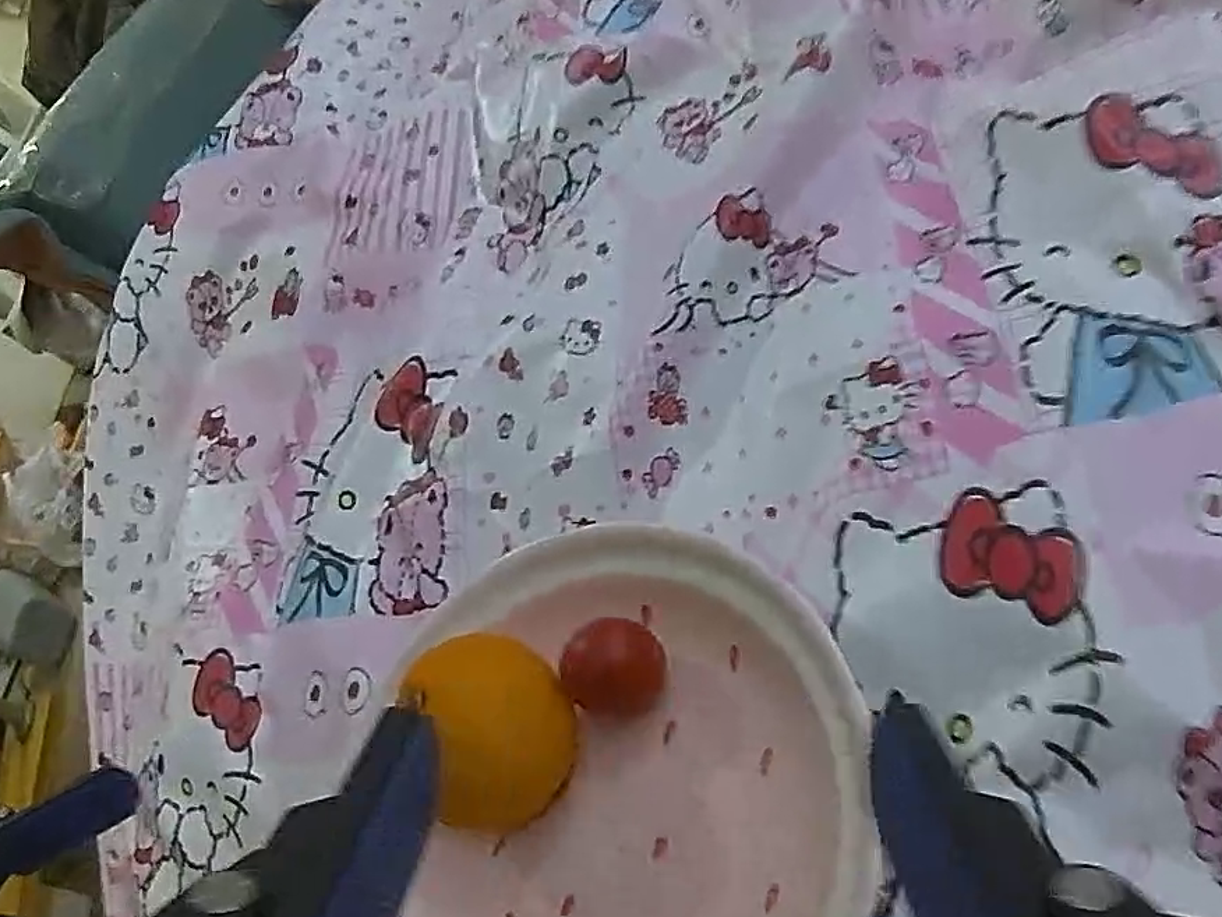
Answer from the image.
Q1. Should the camera pan left to bring the pink patterned cloth at pixel 1185,208 to the centre of the shot?
A1. no

Q2. To approach the pink patterned cloth at pixel 1185,208, should a gripper at the image's centre head left or right in the picture?
A2. right

